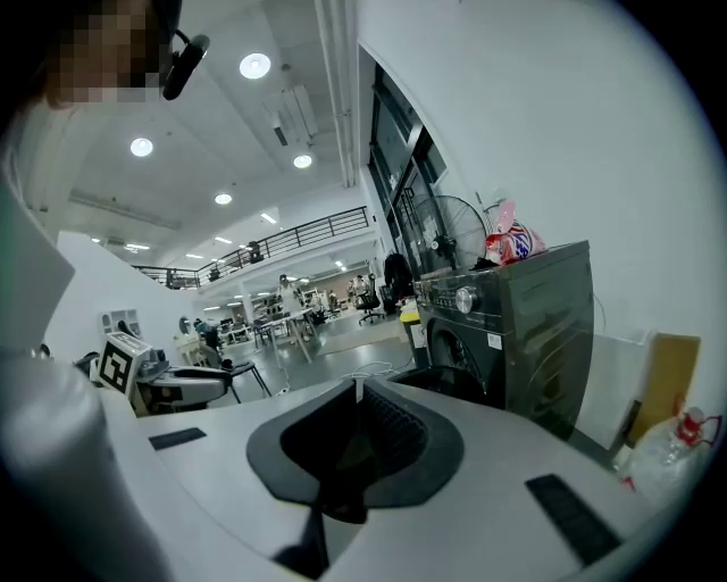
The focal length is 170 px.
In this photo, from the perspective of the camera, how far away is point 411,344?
1.448m

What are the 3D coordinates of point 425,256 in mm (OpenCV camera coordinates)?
(1177, -696, 2890)

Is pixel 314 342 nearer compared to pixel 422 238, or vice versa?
pixel 422 238

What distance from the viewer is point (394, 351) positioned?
6.711 feet

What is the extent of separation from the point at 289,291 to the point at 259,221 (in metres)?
3.488

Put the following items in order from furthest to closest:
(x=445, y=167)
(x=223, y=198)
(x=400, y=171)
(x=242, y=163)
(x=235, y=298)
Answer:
(x=235, y=298), (x=223, y=198), (x=242, y=163), (x=400, y=171), (x=445, y=167)

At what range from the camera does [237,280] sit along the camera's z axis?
5.075m

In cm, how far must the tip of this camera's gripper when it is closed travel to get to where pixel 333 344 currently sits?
304.1

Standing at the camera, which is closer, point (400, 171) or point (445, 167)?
point (445, 167)

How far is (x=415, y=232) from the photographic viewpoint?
300.9 cm

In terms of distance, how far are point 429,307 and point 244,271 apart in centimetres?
607.0

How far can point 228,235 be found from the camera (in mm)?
4983

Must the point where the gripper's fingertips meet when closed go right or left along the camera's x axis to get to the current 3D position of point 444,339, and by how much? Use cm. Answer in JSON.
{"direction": "right", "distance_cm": 41.5}

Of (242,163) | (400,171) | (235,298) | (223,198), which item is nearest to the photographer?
(400,171)

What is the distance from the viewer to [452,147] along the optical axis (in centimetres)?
101.2

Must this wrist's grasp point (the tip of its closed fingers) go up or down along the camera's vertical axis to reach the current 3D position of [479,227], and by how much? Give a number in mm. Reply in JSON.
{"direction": "up", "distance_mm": 552}

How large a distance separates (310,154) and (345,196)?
177.8cm

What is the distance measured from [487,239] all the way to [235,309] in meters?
6.998

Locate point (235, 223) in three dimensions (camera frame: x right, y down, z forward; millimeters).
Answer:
(-4143, -2419, 4759)

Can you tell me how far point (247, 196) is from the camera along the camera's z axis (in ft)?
13.835

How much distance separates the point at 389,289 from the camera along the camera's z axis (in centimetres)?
399.9

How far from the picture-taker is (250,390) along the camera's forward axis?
184.0cm

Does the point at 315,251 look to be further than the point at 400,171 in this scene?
Yes

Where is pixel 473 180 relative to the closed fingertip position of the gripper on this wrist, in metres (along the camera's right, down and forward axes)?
(0.837, -0.894, 0.866)

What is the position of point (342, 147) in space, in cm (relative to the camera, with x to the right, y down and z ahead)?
(-43.5, -384.3, 360.6)

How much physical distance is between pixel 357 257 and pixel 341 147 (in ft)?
10.873

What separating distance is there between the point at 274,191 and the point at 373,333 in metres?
5.095
